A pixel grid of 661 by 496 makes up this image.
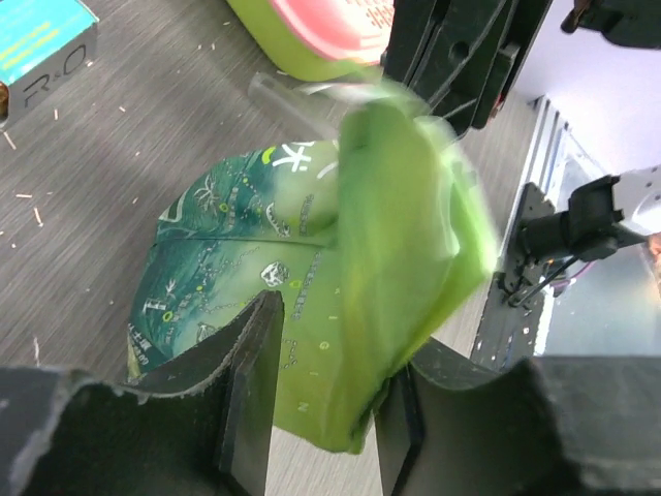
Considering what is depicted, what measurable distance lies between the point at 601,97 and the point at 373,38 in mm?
534

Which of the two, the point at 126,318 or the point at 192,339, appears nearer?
the point at 192,339

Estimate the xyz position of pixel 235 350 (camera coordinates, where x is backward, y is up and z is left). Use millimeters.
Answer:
(-90, -22, 21)

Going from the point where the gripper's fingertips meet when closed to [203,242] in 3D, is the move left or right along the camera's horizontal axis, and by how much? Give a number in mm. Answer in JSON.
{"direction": "left", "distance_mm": 67}

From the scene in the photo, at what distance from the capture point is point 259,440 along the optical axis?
9.6 cm

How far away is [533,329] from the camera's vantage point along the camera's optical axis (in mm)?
557

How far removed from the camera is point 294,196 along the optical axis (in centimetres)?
22.8

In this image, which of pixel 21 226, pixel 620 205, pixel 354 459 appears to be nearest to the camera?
pixel 21 226

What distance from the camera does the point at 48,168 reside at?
293 millimetres

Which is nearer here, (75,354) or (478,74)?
(478,74)

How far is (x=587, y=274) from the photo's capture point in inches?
26.66

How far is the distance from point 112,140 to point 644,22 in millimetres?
365

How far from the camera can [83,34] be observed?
0.283 meters

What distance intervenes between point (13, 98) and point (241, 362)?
0.289m

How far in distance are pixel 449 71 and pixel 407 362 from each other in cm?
15.2

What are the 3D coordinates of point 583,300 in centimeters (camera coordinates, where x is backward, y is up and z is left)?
(-65.3, -8.1, -40.9)

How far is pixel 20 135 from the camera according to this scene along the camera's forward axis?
0.944 ft

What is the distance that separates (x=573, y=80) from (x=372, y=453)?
26.86 inches

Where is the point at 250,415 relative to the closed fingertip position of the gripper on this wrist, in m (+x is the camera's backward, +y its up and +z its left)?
(0.065, -0.016, 0.014)

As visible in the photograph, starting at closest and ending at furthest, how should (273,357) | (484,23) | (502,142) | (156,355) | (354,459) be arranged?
(273,357) < (484,23) < (156,355) < (354,459) < (502,142)

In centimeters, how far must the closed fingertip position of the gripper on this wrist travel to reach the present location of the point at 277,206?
9.2

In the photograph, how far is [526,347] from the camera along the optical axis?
540 millimetres

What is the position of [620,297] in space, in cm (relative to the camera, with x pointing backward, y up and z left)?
(-72.7, -8.5, -52.4)

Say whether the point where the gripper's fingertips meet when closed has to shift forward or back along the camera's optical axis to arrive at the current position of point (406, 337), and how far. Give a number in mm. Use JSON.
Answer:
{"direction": "back", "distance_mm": 56}

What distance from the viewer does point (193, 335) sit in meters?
0.190

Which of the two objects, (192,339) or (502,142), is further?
(502,142)

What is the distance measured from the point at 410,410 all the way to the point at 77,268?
29.9 centimetres
